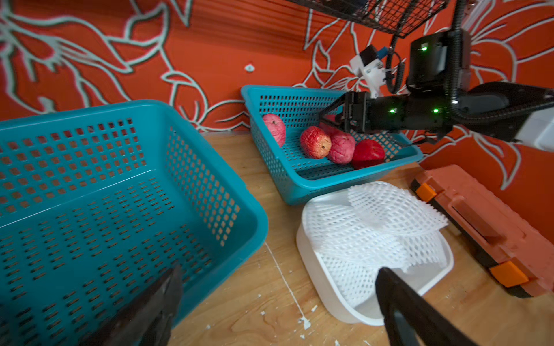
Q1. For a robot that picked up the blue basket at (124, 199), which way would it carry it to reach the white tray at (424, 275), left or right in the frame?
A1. right

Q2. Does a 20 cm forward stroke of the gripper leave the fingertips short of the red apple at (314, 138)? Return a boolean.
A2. true

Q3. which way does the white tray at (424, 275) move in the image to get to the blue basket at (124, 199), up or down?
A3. up

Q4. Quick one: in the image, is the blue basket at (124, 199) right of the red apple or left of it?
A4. left

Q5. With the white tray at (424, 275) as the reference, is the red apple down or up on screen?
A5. up

